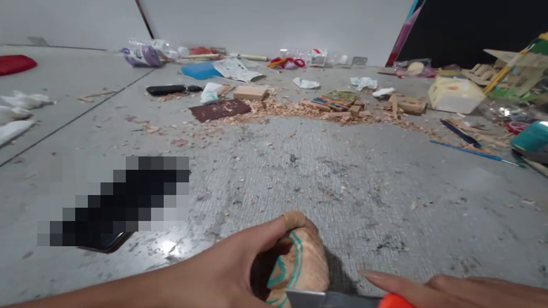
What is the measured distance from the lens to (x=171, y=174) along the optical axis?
1.145ft

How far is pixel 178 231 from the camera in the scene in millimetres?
262

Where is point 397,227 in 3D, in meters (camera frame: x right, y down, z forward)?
(0.156, 0.123, 0.261)

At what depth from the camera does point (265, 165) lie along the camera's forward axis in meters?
0.37

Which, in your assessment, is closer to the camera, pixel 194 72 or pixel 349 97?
pixel 349 97

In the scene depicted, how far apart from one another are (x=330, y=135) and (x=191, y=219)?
316 mm

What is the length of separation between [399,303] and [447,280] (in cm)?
3.9

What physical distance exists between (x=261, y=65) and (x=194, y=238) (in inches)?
30.26

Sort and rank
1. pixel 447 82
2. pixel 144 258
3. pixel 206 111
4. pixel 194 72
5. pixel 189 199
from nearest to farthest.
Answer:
pixel 144 258
pixel 189 199
pixel 206 111
pixel 447 82
pixel 194 72

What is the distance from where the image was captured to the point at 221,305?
4.98 inches

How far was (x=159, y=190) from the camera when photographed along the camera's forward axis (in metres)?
0.32

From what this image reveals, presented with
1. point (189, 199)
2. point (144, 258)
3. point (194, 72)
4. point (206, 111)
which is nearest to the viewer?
point (144, 258)

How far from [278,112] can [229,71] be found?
0.31 metres

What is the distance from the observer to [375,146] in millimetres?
417

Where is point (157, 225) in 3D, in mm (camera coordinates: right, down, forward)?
(-137, 114, 270)

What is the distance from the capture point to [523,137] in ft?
1.39

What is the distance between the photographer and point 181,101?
0.57 metres

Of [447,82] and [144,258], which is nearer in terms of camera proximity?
[144,258]

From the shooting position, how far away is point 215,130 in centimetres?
46.3

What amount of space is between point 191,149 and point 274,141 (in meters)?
0.14

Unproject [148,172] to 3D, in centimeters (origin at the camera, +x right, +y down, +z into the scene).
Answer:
(-18.4, 3.8, 35.3)

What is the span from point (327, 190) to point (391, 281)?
0.20m
